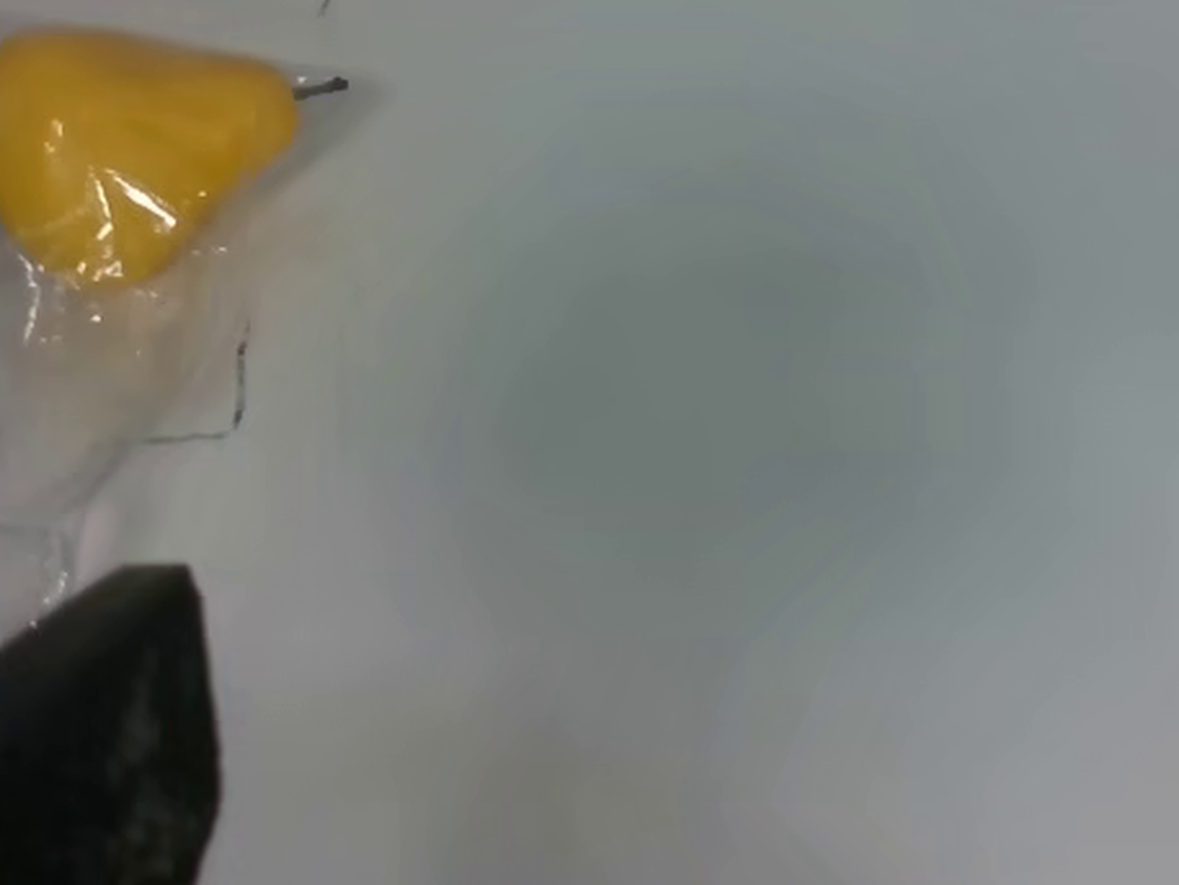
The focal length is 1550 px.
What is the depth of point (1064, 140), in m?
0.530
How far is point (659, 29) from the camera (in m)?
0.575
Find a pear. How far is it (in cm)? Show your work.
Location: (114, 145)
Opposite edges: (113, 287), (162, 41)
Span in the image = sqrt((162 - 113)^2 + (287 - 41)^2) = 251 px
True span ≈ 8.3 cm
Depth = focal length * true span / span in the image = 1550 * 8.3 / 251 = 51.3 cm
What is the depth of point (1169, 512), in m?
0.433
